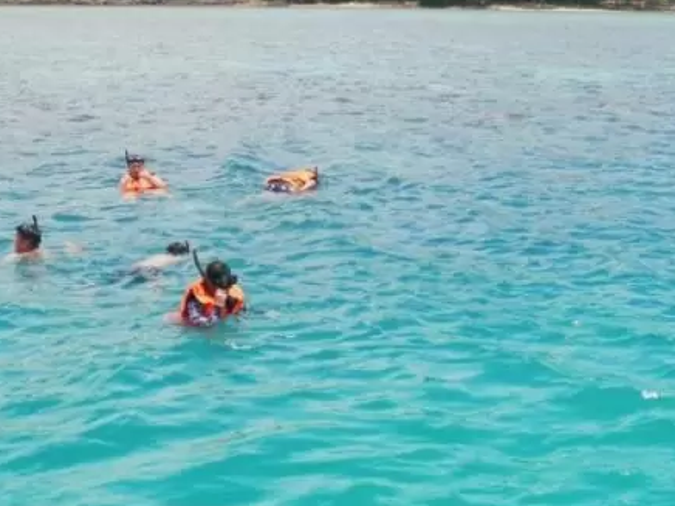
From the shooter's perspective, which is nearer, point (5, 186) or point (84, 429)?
point (84, 429)

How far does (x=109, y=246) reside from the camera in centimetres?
1779

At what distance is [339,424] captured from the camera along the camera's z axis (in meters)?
10.4

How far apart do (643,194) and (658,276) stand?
6.21m

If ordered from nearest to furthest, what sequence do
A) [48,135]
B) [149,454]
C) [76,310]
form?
[149,454] < [76,310] < [48,135]

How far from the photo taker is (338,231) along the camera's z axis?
18292 mm

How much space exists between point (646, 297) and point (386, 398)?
4.41m

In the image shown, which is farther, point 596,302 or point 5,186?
point 5,186

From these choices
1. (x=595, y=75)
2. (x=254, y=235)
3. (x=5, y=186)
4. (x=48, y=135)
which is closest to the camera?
(x=254, y=235)

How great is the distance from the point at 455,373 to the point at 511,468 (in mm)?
2290

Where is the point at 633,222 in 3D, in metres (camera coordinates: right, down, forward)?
(4.68, -0.50, 18.17)

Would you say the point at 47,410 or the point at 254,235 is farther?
the point at 254,235

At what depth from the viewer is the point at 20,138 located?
30003 mm

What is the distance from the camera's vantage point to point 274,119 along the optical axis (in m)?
33.2

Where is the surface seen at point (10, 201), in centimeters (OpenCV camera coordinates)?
(-567, -87, 2171)

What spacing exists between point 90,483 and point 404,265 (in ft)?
23.6

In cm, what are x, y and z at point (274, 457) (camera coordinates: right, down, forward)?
(-51, 170, 981)

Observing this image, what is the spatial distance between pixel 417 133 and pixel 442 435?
19967mm

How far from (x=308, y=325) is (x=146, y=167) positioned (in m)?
12.1

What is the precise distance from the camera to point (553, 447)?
31.7 ft

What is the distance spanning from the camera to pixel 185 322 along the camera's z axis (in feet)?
43.6

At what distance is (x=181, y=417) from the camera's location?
1083cm

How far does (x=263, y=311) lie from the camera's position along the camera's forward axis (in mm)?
13935
